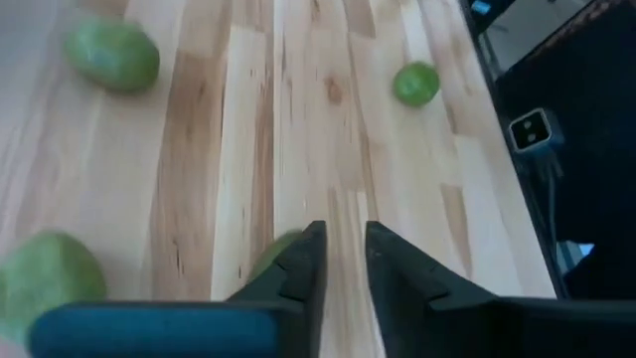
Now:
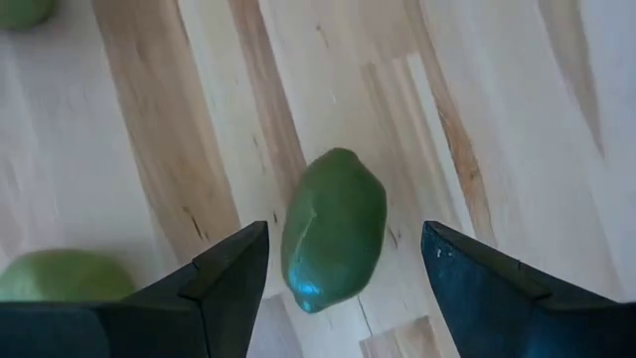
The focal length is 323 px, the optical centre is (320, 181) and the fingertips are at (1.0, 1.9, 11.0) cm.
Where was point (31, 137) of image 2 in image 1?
[85, 156]
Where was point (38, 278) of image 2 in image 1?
[61, 252]
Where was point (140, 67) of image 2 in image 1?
[183, 141]
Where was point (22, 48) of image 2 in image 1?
[110, 101]
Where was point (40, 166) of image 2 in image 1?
[80, 176]
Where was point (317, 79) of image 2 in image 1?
[297, 187]
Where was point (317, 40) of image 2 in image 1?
[303, 164]
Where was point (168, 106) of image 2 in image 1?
[192, 171]
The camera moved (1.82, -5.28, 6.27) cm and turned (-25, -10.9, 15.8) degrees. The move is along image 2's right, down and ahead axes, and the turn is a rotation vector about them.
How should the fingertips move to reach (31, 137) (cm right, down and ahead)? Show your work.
In image 1: (85, 156)
Lens distortion: small
Without the rotation = (85, 156) rotated by (25, 10.9, -15.8) degrees = (136, 73)
Disparity in x = 136 - 31 = 105 px
Pixels from centre = 136 - 320 = -184 px
Depth = (focal length · move right - pixels from centre · move ahead) / disparity = (323 · 1.82 - (-184) · 6.27) / 105 = (587.86 - (-1153.68)) / 105 = 1741.54 / 105 = 16.6 cm
Right of the camera ≈ -15.1 cm
Down from the camera ≈ -2.3 cm
From the fingertips = (right, down, depth) - fingertips = (-15.1, -2.3, 16.6) - (1.0, 1.9, 11.0) = (-16.1, -4.2, 5.6) cm
Between the fingers? no
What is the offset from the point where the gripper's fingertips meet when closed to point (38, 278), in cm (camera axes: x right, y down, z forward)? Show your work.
In image 1: (61, 252)
Lens distortion: small
Without the rotation = (61, 252) rotated by (25, 10.9, -15.8) degrees = (162, 161)
Disparity in x = 162 - 38 = 124 px
Pixels from centre = 162 - 320 = -158 px
Depth = (focal length · move right - pixels from centre · move ahead) / disparity = (323 · 1.82 - (-158) · 6.27) / 124 = (587.86 - (-990.66)) / 124 = 1578.52 / 124 = 12.7 cm
Right of the camera = (x - centre x) · depth / focal length = (38 - 320) · 12.7 / 323 = -11.1 cm
Down from the camera = (y - centre y) · depth / focal length = (278 - 181) · 12.7 / 323 = 3.8 cm
From the fingertips = (right, down, depth) - fingertips = (-11.1, 3.8, 12.7) - (1.0, 1.9, 11.0) = (-12.1, 1.9, 1.7) cm
Between the fingers? no
